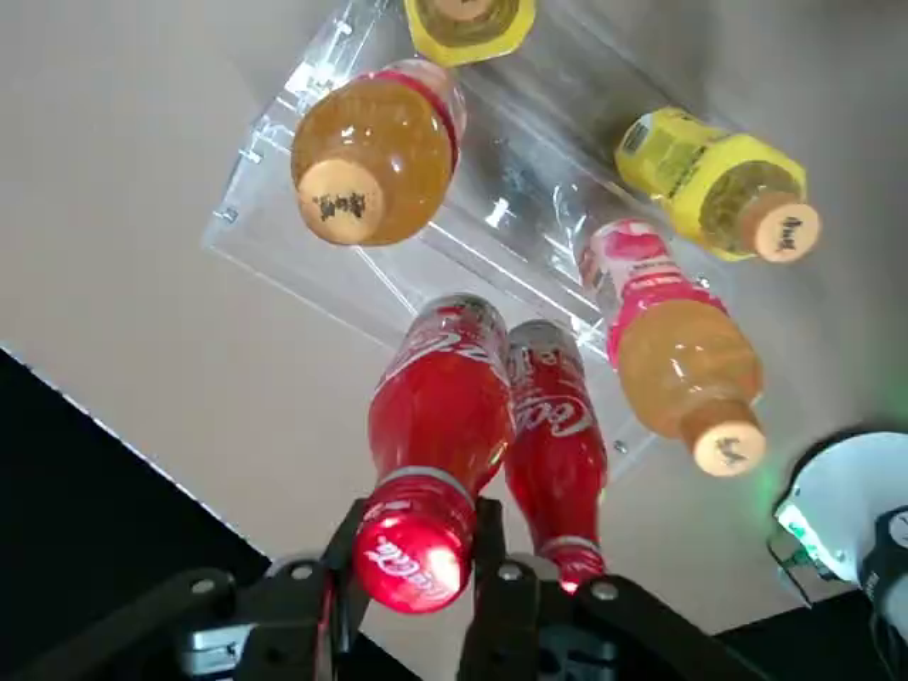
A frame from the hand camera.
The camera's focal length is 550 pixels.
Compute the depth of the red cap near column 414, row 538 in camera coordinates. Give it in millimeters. Approx. 123 mm.
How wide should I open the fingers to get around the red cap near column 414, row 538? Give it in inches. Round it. Approx. 1 in.
